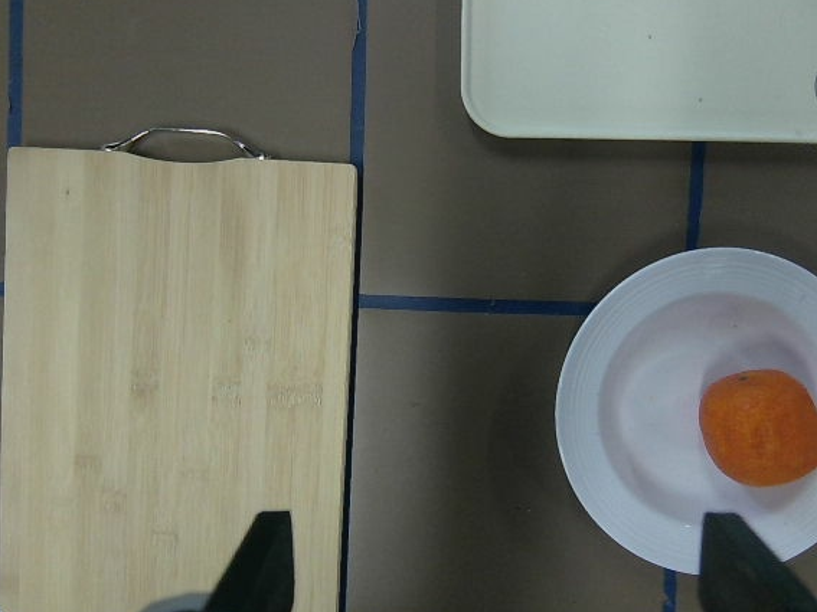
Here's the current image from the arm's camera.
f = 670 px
is the bamboo cutting board thinner than 10 cm across no
Give me the range from the camera to the bamboo cutting board. Give it in centimetres. 47.0 cm
